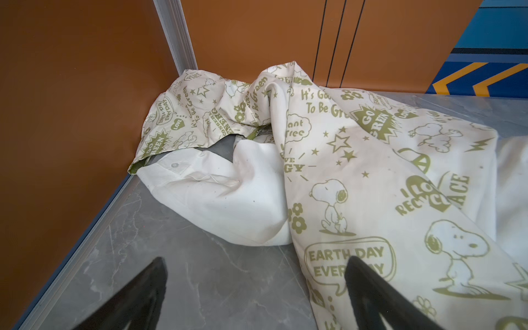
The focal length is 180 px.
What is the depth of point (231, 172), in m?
0.304
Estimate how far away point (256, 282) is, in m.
0.209
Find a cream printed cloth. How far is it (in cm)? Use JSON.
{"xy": [387, 168], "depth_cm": 17.8}
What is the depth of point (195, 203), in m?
0.242
